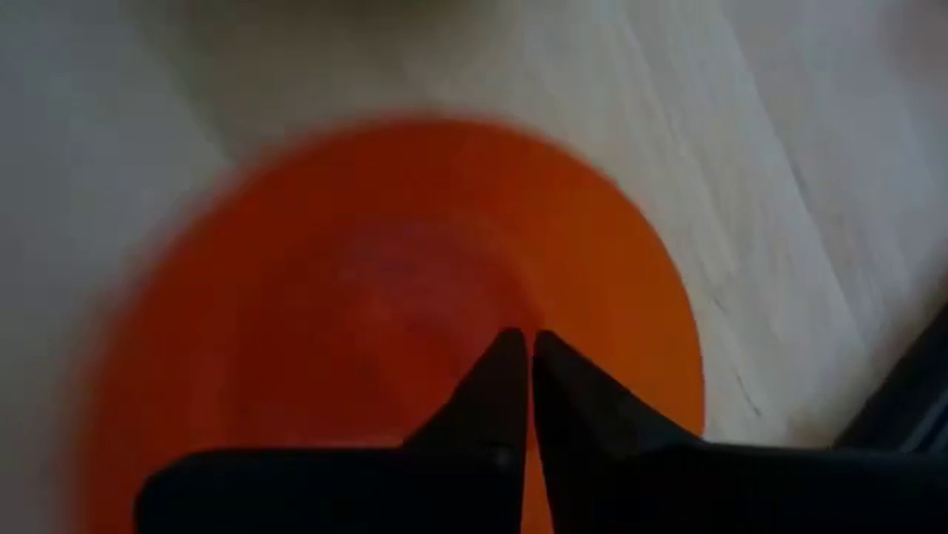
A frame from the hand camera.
[request] Lateral shift needed to align the end effector with the large orange bowl at (422,232)? Tell me briefly.
[reply] 26 mm to the left, more or less.
[request] How far must you still advance to be level with the large orange bowl at (422,232)? Tell me briefly.
[reply] Still 32 mm.
[request] Up or down, going by the wrist camera, to point the end effector at the large orange bowl at (422,232)? Tell me briefly.
[reply] Should be up.
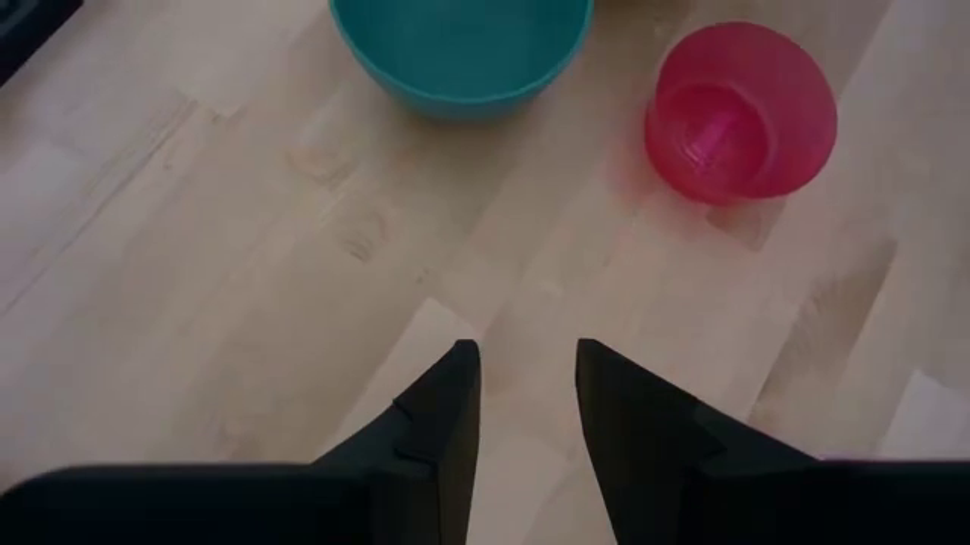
[request] Lateral shift needed to align the end effector with the red bowl at (743,114)? Tell me briefly.
[reply] 171 mm to the right, more or less.
[request] How far must you still advance to be level with the red bowl at (743,114)? Tell me briefly.
[reply] Still 272 mm.
[request] Up or down, going by the wrist camera, to point the end effector at the red bowl at (743,114)? Tell me briefly.
[reply] Should be up.
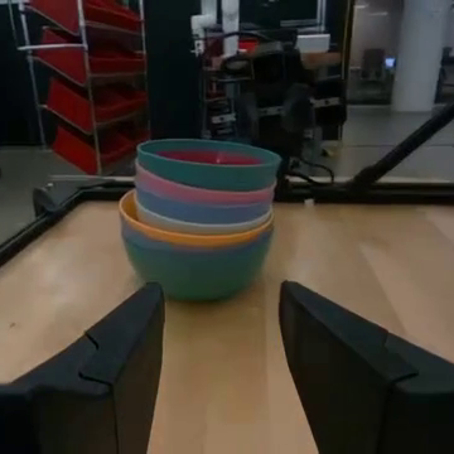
[request] Lateral shift needed to align the end effector with the pink bowl at (165,188)? Tell me briefly.
[reply] 33 mm to the left, more or less.
[request] How far must you still advance to be level with the pink bowl at (165,188)? Tell me briefly.
[reply] Still 270 mm.
